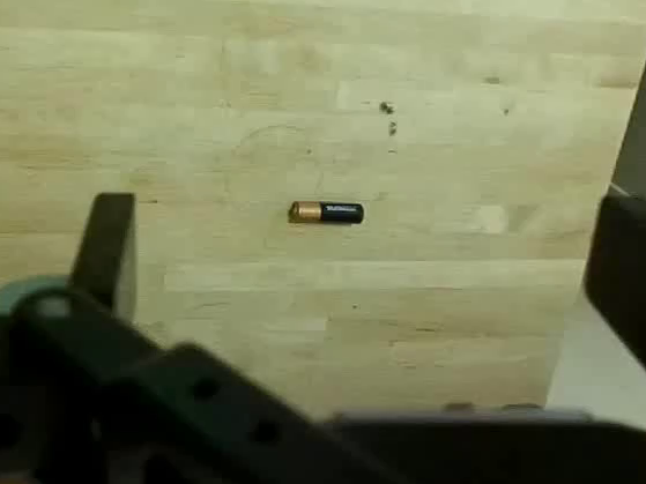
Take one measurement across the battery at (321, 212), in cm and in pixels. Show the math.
Physical span ≈ 5.6 cm
Opposite edges: (288, 211), (364, 214)
Apparent span = √((364 - 288)² + (214 - 211)²) = 76 px
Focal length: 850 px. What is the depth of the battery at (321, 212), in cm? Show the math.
Distance from the camera = focal length · physical span / apparent span = 850 · 5.6 / 76 = 62.6 cm
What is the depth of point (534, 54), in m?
0.582
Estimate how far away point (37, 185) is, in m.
0.551
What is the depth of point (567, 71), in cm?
59.2
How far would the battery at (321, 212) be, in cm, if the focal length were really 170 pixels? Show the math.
Distance from the camera = focal length · physical span / apparent span = 170 · 5.6 / 76 = 12.5 cm
